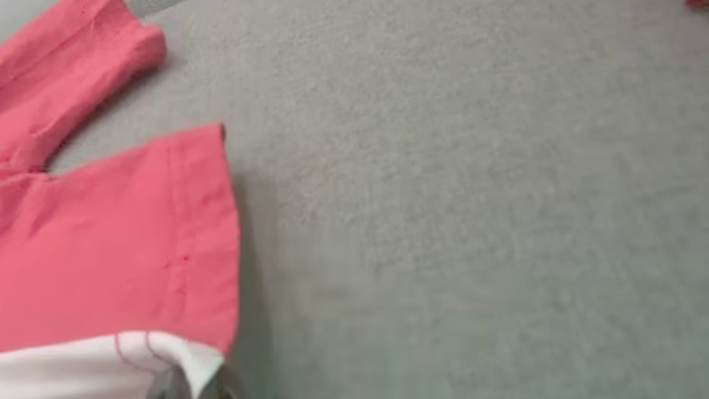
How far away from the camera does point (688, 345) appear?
0.149 metres

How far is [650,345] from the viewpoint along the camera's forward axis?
0.496 feet

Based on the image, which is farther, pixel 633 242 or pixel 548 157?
pixel 548 157

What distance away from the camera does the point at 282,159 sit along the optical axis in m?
0.227

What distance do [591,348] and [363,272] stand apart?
0.057 meters

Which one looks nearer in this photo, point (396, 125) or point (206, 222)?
point (206, 222)

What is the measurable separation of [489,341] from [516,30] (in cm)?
12.8

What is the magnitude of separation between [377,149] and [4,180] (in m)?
0.133

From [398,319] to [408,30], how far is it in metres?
0.138

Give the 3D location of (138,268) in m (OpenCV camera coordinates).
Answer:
(-0.059, 0.018, 0.179)

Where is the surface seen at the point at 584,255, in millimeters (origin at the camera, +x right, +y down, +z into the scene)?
(52, 14, 171)

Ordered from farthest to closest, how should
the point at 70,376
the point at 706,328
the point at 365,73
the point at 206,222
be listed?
the point at 365,73 > the point at 206,222 > the point at 706,328 > the point at 70,376

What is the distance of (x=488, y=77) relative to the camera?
23.4cm

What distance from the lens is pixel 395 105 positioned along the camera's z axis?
23.4 centimetres

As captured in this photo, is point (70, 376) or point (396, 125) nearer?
point (70, 376)

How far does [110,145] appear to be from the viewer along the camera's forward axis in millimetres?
268

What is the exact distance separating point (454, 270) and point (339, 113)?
0.276ft

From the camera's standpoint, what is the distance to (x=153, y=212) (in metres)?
0.198

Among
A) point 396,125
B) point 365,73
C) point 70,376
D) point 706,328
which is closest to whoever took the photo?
point 70,376

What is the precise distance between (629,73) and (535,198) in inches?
2.12

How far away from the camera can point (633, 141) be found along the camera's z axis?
0.196 metres

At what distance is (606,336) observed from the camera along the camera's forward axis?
154 mm

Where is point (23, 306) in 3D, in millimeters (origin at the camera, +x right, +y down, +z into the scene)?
(-96, 29, 177)
